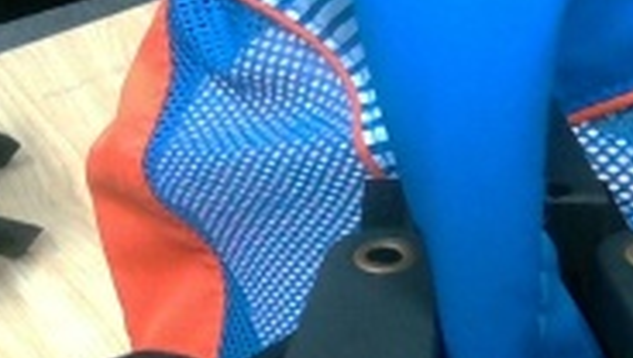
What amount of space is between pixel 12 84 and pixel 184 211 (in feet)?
1.89

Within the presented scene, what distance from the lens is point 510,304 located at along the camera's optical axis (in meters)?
0.07

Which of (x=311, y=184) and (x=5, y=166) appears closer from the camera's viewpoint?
(x=311, y=184)

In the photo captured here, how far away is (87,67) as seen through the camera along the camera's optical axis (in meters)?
0.66

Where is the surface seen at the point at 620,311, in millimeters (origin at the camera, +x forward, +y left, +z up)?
(67, -28, -12)

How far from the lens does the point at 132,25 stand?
70.7 cm

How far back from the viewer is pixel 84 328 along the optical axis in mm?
478

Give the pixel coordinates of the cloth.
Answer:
[483,122]

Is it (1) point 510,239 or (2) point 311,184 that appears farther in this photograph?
(2) point 311,184

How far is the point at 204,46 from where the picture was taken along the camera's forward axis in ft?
0.42

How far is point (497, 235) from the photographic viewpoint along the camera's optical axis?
71 millimetres

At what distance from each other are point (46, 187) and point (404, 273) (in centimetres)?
52.7

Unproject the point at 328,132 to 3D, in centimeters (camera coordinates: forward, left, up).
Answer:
(11.1, -0.2, 0.7)

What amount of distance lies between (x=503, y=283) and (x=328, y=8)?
0.198 ft

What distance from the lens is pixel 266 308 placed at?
0.378 feet

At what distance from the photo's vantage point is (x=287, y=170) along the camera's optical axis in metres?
0.11
